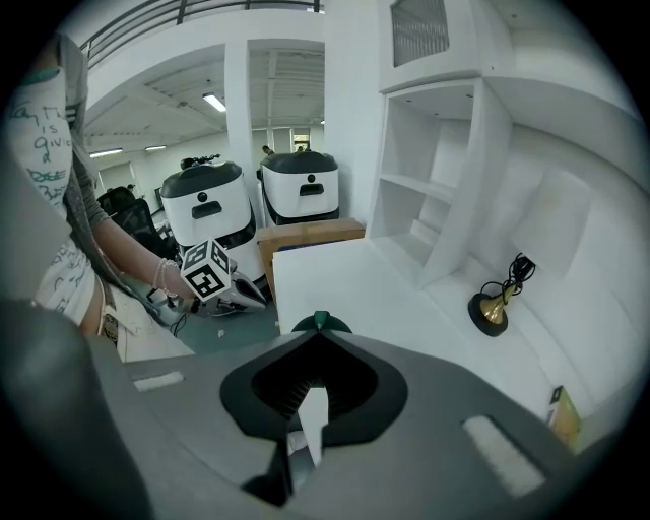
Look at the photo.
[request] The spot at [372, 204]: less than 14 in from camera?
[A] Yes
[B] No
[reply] B
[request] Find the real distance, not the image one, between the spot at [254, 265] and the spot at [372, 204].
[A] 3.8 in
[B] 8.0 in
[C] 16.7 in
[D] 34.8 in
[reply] D
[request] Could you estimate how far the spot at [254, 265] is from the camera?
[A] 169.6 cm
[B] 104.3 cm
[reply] B
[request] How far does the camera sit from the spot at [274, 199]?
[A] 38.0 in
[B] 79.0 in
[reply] A
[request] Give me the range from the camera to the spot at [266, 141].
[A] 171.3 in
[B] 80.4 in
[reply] A
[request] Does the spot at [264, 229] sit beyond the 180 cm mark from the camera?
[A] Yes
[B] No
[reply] B
